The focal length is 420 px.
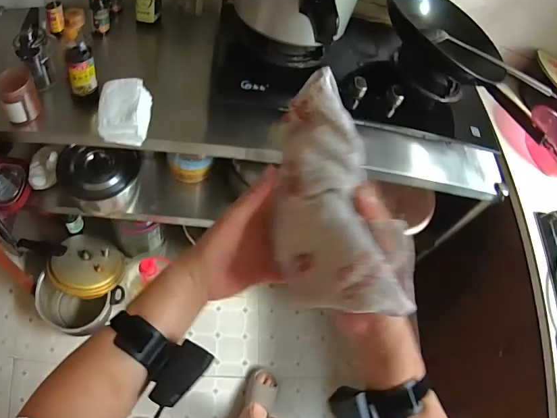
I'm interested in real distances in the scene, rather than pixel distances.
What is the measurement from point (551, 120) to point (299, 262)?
1210 millimetres

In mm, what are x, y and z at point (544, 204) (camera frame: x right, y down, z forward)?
(771, -30, 1019)

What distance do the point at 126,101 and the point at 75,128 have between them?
21.4 centimetres

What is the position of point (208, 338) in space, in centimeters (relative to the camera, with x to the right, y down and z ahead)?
(-23.8, 44.6, 136.6)

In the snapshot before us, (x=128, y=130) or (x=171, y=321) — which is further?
(x=128, y=130)

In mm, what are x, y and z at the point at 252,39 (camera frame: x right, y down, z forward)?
(-54, -396, 911)

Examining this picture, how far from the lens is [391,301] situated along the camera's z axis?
331 mm

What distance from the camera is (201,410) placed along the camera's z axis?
1310 mm

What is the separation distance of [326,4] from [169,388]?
609 millimetres

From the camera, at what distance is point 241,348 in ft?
4.699

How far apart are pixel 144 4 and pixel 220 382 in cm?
122.8

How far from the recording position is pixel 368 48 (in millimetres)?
1273

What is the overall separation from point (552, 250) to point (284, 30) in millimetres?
881

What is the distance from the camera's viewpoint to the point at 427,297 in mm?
1314

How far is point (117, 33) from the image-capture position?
3.441ft

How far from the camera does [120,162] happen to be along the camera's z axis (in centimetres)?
100.4

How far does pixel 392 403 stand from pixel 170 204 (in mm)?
988

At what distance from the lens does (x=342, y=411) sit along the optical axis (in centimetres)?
37.6

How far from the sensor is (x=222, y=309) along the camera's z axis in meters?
1.477
